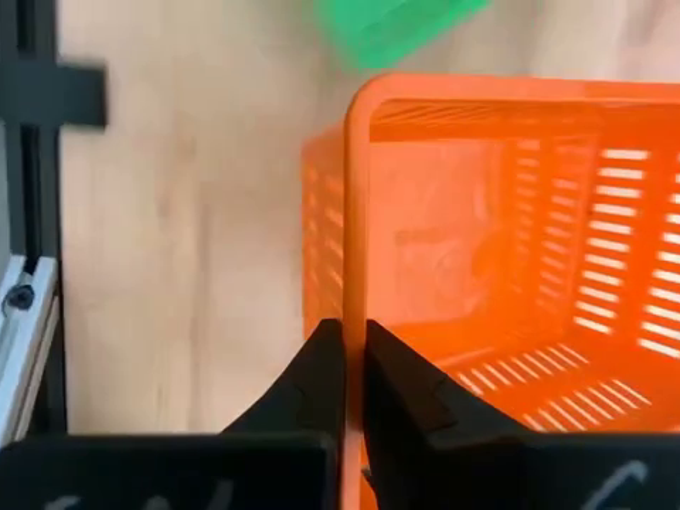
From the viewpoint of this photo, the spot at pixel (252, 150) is 7.7in away.
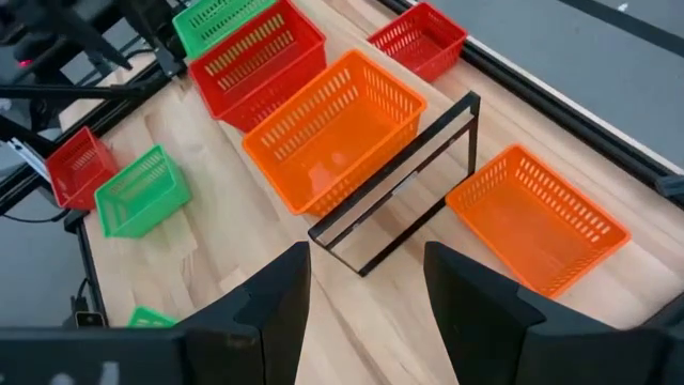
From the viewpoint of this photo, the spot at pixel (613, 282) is 14.9in away.
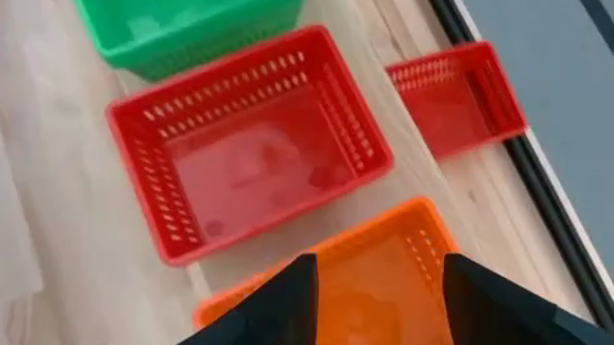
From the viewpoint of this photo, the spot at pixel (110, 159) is 19.5in away.
